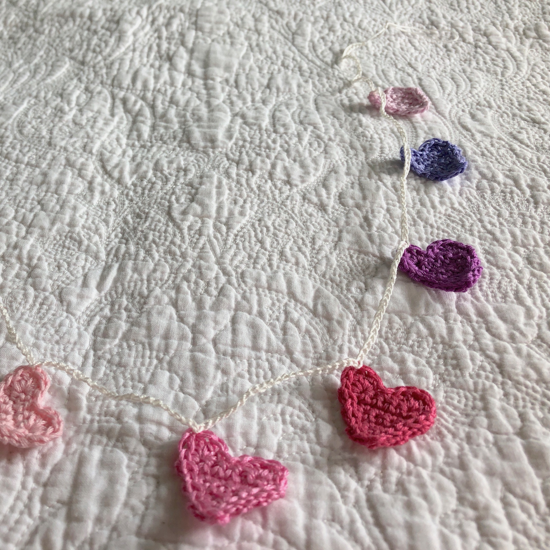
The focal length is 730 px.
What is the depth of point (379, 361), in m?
0.250
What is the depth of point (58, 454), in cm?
23.6
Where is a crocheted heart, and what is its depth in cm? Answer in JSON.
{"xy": [225, 478], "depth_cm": 22.5}
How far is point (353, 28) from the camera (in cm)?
35.5
